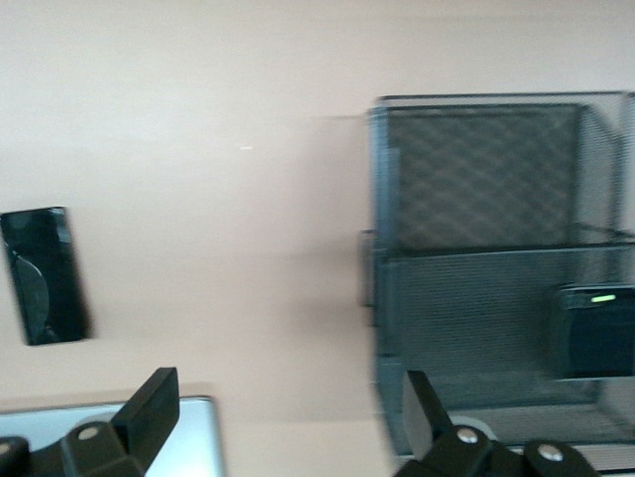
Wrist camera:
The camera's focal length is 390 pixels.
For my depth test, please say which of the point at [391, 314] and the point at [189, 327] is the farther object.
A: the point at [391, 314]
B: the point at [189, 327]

B

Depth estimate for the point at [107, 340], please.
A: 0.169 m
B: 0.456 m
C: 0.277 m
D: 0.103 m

B

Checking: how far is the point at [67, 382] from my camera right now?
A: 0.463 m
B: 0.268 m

A

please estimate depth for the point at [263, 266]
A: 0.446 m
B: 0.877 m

A

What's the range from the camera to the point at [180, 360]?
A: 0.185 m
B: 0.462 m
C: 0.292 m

B

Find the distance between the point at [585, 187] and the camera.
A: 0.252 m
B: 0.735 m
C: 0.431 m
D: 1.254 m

C

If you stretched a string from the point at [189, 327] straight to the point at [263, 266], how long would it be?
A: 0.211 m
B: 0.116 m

B

